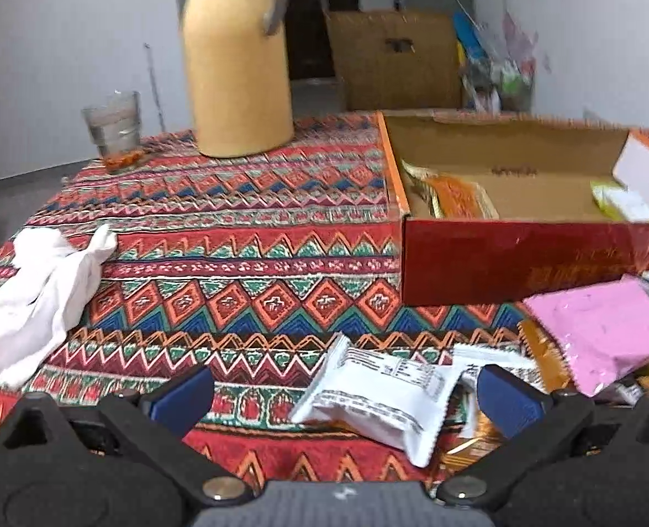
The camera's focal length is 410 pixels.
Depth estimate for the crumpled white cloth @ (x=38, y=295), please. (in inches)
10.3 inches.
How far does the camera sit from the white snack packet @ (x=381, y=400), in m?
The white snack packet @ (x=381, y=400) sits about 0.182 meters away.
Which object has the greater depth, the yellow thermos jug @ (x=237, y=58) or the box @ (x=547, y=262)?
I think the yellow thermos jug.
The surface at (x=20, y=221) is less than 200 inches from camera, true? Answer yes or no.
Yes
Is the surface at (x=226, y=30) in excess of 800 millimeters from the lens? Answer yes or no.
No
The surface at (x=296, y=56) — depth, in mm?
Estimated at 4271 millimeters.
